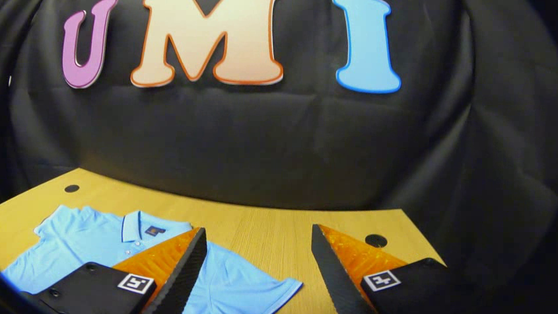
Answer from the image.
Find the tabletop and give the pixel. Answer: (266,238)
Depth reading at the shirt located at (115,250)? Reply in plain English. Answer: The camera sees the shirt located at (115,250) at a depth of 27.4 centimeters.
